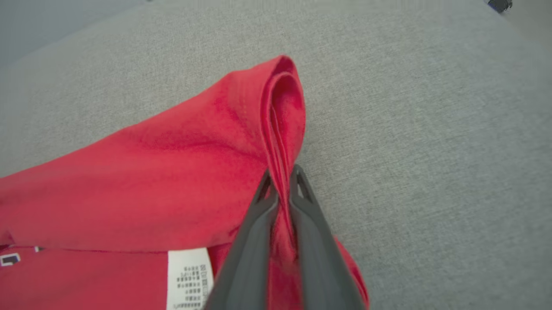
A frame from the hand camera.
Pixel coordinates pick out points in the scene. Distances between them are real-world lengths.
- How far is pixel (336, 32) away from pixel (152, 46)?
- 193 mm.
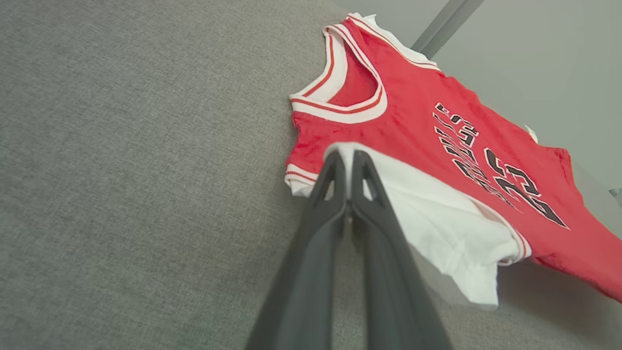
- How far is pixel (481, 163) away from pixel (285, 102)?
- 199 mm.
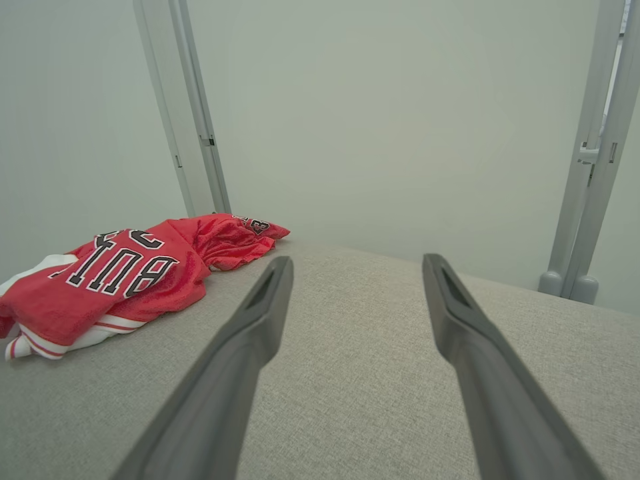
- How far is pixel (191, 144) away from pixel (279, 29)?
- 411 mm.
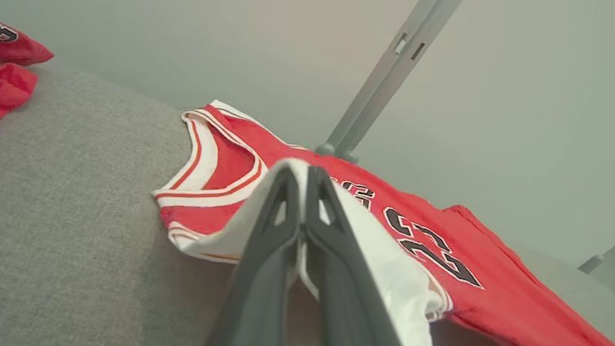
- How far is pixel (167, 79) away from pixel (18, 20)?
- 224 mm.
